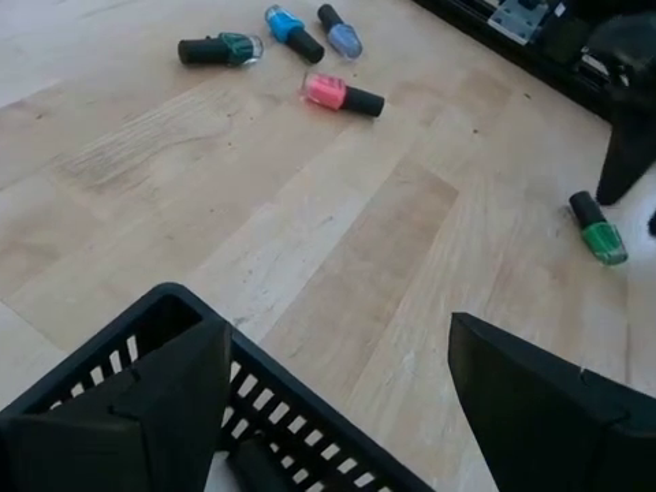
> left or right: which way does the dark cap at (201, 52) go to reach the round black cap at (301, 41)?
right
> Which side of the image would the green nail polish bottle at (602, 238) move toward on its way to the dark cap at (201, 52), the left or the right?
left
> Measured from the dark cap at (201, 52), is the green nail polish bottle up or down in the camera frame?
down
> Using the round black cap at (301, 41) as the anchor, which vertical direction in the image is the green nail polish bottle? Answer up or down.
down
